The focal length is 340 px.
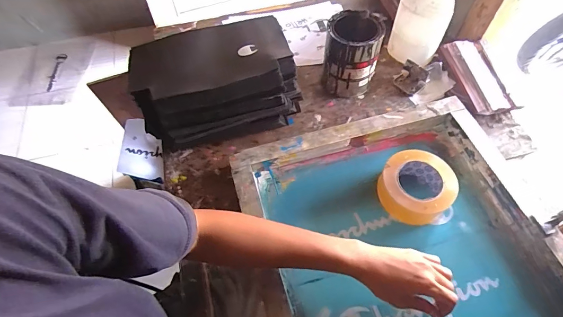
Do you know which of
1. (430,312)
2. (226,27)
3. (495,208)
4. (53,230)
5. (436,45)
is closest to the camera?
(53,230)

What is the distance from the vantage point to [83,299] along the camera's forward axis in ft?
0.829

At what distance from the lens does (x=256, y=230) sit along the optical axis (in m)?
0.458

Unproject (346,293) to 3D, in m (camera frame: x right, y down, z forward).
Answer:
(0.101, 0.210, 0.529)

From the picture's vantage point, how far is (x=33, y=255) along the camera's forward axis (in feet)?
0.748

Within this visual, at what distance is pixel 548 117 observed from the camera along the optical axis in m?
1.754

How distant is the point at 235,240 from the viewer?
1.458ft

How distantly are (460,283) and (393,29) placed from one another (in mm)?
535

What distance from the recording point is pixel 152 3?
1524mm

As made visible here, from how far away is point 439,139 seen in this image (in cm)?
67.8

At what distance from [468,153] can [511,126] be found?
0.435 feet

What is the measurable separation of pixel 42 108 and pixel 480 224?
66.31 inches

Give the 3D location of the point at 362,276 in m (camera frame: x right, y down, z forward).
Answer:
(0.111, 0.161, 0.465)

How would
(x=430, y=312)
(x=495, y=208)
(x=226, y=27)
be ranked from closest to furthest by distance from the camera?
1. (x=430, y=312)
2. (x=495, y=208)
3. (x=226, y=27)

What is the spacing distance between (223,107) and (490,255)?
51.0cm

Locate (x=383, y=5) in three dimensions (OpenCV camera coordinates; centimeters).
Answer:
(28.2, -42.3, 94.0)

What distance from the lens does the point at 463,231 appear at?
0.578 m

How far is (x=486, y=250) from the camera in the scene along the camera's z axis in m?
0.560

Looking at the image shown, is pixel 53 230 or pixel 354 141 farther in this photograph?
pixel 354 141

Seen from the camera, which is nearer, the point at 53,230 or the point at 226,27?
the point at 53,230

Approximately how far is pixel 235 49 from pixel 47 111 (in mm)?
1279

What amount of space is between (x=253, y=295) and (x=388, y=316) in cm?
24.1

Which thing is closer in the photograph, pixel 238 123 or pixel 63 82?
pixel 238 123
